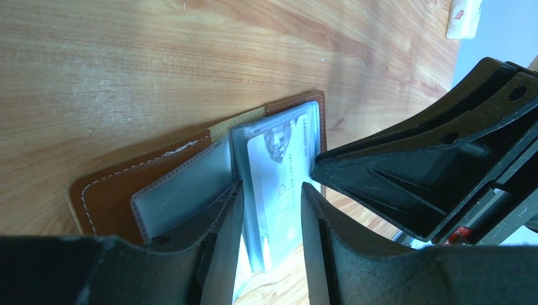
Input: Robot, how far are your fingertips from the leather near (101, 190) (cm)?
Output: 8 cm.
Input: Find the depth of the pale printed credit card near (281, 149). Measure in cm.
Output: 16 cm.
